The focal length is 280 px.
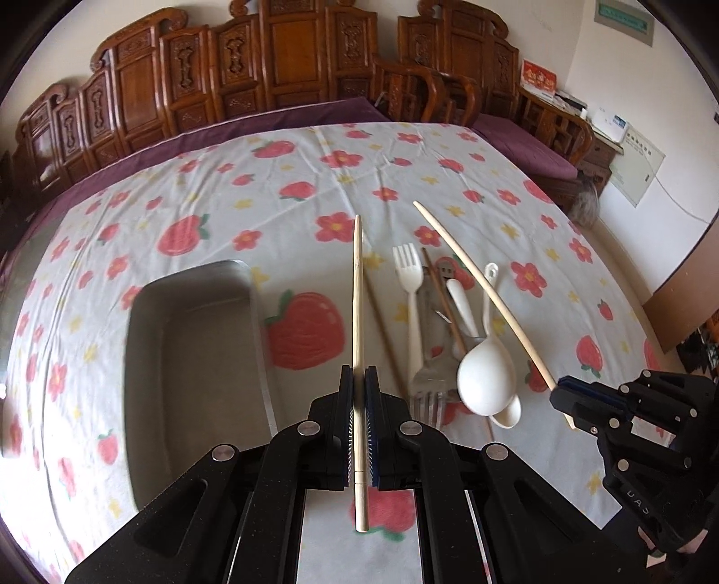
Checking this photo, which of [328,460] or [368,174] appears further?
[368,174]

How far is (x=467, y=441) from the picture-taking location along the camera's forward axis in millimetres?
194

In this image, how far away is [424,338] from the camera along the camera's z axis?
24.5cm

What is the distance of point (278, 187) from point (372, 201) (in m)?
0.14

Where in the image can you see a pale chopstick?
(357, 292)

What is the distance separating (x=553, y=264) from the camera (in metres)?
0.31

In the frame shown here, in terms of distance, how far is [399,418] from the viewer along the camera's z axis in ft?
0.28

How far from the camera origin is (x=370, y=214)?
335 millimetres

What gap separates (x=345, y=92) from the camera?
0.92 meters

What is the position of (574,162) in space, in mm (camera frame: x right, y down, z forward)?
(973, -647, 832)

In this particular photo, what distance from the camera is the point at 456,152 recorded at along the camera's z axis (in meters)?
0.47

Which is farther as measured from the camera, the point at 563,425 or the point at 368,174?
the point at 368,174

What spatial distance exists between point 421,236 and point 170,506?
0.33 m

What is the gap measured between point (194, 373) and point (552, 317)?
1.238ft

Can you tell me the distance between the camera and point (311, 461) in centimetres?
7.0

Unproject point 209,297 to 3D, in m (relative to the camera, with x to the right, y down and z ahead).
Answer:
(-0.144, -0.008, 0.240)

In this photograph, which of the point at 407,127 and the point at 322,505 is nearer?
the point at 322,505

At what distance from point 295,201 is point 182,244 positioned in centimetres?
16.2
